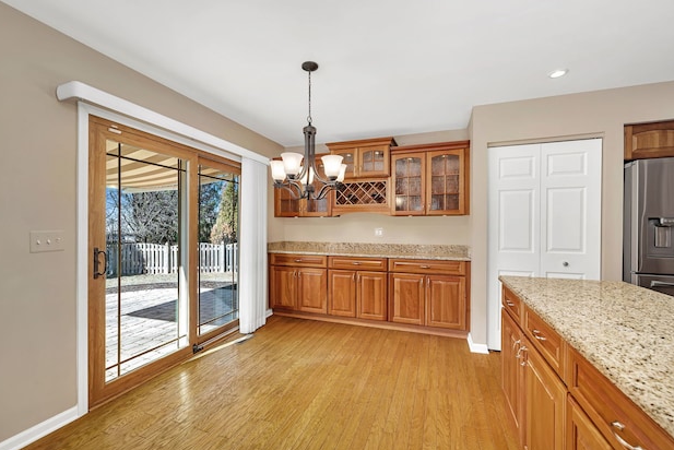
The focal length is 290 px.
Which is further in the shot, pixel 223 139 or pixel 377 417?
pixel 223 139

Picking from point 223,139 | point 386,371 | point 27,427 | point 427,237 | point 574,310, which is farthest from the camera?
point 427,237

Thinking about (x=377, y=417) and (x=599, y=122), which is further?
(x=599, y=122)

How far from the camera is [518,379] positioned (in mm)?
1667

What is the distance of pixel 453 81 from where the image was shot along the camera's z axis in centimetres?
261

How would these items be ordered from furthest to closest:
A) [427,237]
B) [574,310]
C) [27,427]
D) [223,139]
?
[427,237]
[223,139]
[27,427]
[574,310]

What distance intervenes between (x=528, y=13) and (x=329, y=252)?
3.16 meters

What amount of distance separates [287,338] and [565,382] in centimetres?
279

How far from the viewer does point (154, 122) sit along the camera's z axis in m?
2.36

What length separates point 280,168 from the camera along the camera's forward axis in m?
2.32

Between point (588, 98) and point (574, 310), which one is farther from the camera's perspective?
point (588, 98)

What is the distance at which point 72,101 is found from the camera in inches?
75.5

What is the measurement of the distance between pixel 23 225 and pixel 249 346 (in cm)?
212

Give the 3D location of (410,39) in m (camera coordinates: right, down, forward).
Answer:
(0.50, -1.28, 2.03)

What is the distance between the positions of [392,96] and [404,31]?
989 mm

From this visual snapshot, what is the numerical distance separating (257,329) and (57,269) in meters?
2.19

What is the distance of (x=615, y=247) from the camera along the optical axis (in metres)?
2.73

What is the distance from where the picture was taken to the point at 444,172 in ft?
12.1

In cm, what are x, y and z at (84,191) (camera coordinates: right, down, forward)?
(-173, -23, 200)

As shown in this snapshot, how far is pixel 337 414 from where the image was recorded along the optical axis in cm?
205

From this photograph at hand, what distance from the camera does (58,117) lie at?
186 centimetres

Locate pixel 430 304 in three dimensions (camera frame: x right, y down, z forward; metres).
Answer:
(1.11, 0.94, 3.49)

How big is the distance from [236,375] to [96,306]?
1.20 metres
